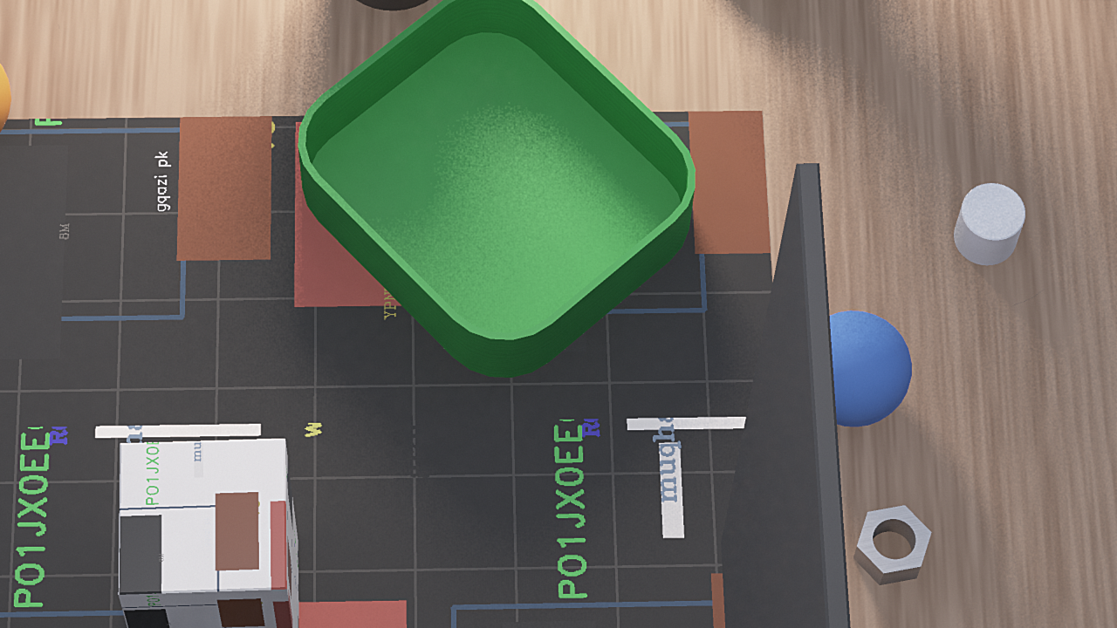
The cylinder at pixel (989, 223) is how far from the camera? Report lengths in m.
~1.66 metres

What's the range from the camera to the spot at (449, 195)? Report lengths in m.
~1.69 metres

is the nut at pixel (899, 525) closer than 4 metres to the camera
Yes

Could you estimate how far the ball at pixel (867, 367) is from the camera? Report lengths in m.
~1.60 metres

